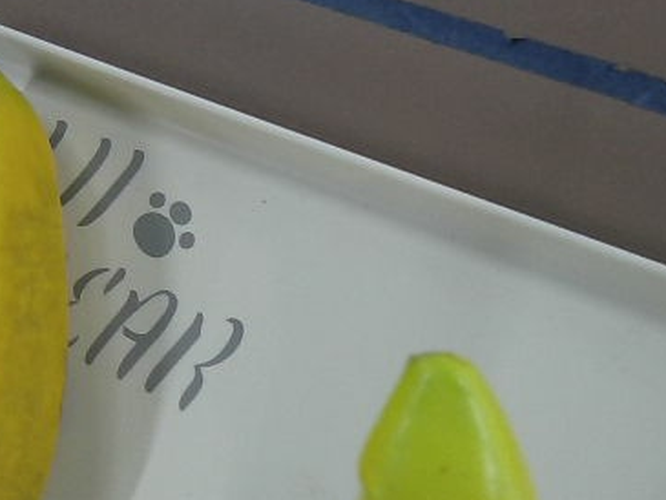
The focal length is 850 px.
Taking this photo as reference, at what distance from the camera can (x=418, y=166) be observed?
0.244 metres

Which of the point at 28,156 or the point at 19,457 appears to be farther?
the point at 28,156

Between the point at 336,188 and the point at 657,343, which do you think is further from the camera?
the point at 336,188

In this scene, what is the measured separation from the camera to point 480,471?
11.9 centimetres

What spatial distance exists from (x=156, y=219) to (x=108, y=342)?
38mm

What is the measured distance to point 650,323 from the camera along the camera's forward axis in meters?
0.220

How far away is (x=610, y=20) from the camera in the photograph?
0.241 m

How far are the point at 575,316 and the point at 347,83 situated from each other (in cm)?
9.5

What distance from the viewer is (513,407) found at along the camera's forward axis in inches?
8.78

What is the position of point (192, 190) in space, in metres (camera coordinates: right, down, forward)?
(-0.042, -0.018, 0.255)

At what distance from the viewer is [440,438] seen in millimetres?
121

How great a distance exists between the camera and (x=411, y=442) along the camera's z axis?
0.399 ft

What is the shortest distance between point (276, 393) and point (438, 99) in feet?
0.317

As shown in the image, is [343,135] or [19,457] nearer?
[19,457]

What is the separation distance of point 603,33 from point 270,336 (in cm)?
12.9

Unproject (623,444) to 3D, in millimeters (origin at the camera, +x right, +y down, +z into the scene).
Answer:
(74, 50, 215)

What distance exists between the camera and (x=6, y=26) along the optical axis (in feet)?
0.927

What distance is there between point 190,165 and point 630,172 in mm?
127

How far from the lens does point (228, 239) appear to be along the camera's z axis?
0.817 ft

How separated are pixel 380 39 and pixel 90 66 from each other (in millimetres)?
89

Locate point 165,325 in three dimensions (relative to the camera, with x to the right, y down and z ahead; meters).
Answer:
(-0.049, 0.022, 0.248)
